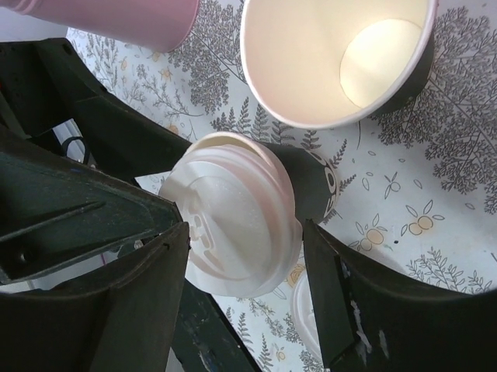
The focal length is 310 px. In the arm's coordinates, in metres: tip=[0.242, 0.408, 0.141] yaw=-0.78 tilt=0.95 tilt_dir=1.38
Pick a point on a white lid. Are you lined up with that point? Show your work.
White lid: pixel (244, 229)
Where the gripper would land if it went straight down: (249, 227)
Gap right in the picture ≈ -0.004 m
Gap up in the picture ≈ -0.001 m
Picture right, in the arm's axes = (cos(yaw), sin(yaw)) = (cos(-0.78), sin(-0.78)) = (0.711, -0.703)
Picture up, in the arm's axes = (-sin(yaw), cos(yaw)) = (0.703, 0.711)
Move = gap right · picture right + gap up · picture up = -0.004 · (0.711, -0.703) + (-0.001) · (0.703, 0.711) = (-0.004, 0.002) m
Target = tip + move = (0.242, 0.408) + (-0.004, 0.002) = (0.238, 0.410) m
Length of the move = √((-0.004)² + 0.002²) = 0.004 m
Lined up (within 0.02 m)? 0.004 < 0.02, so yes
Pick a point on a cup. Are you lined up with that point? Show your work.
Cup: pixel (327, 63)
Where the gripper would land if it went straight down: (249, 227)
Gap right in the picture ≈ -0.002 m
Gap up in the picture ≈ 0.098 m
Picture right, in the arm's axes = (cos(yaw), sin(yaw)) = (cos(-0.78), sin(-0.78)) = (0.711, -0.703)
Picture up, in the arm's axes = (-sin(yaw), cos(yaw)) = (0.703, 0.711)
Move = gap right · picture right + gap up · picture up = -0.002 · (0.711, -0.703) + 0.098 · (0.703, 0.711) = (0.067, 0.071) m
Target = tip + move = (0.242, 0.408) + (0.067, 0.071) = (0.309, 0.479) m
Length of the move = √(0.067² + 0.071²) = 0.098 m
Lined up (within 0.02 m)? 0.098 ≥ 0.02, so no
